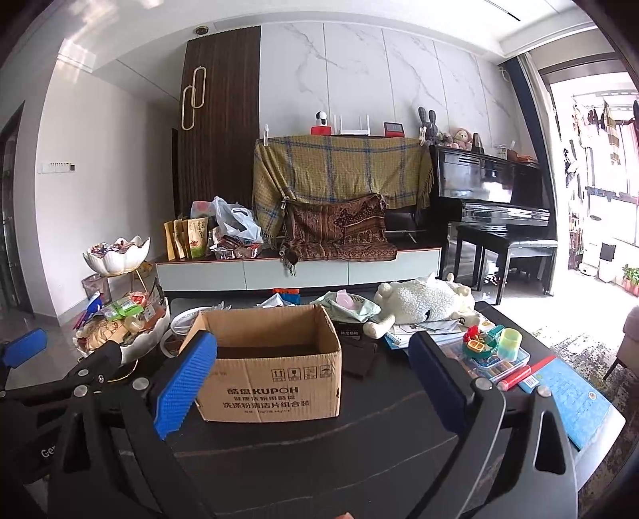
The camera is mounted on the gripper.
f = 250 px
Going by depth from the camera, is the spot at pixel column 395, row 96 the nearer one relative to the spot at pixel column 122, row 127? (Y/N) Y
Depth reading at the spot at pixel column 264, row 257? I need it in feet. That's 4.9 feet.
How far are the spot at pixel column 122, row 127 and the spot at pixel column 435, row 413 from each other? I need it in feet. roughly 11.5 feet
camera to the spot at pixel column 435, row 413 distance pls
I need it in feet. 1.1 feet.
